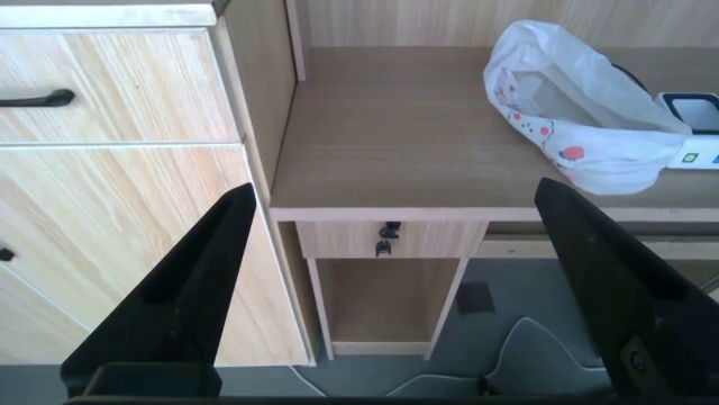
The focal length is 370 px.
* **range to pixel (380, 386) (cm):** 97.7
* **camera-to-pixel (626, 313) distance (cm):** 8.4
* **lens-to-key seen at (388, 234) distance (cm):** 52.8
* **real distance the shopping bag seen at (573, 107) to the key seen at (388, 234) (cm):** 39.0
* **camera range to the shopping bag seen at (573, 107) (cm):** 61.4
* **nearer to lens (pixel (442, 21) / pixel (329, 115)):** pixel (329, 115)
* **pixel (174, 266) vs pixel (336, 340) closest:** pixel (174, 266)
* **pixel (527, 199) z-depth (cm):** 50.5
